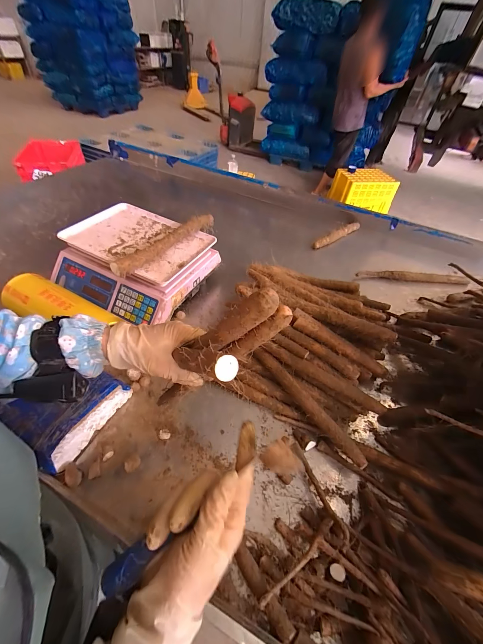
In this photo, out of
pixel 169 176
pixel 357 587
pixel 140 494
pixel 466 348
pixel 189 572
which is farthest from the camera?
pixel 169 176

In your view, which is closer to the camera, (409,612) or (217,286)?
(409,612)

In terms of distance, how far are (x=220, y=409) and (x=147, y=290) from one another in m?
0.32

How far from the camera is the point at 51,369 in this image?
30.8 cm

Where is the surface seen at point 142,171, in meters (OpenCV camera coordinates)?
(-0.530, -0.804, 1.400)

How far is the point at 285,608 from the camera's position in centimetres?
33.7

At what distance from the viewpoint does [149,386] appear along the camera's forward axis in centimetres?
55.0

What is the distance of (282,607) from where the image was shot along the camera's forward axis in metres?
0.34

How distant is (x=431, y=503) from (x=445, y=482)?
0.04 m

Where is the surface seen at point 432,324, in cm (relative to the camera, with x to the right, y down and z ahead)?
(46.7, 0.5, 64.0)

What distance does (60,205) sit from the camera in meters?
1.04

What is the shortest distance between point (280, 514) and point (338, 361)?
0.29m

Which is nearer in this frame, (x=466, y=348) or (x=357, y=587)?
(x=357, y=587)

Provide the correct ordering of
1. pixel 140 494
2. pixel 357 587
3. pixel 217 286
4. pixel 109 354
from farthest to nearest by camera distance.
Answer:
pixel 217 286
pixel 140 494
pixel 357 587
pixel 109 354

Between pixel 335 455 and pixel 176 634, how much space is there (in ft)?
1.19

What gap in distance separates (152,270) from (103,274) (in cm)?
13.2

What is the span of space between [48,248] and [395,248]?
130.0 cm

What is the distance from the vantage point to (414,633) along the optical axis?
1.093 feet

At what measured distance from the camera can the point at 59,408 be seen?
0.45m

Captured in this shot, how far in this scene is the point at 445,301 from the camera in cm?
85.4

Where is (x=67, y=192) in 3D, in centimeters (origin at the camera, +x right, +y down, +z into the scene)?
(-74.5, -55.1, 111.7)

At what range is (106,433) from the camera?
0.48 m

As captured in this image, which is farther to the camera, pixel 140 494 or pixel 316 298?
pixel 316 298
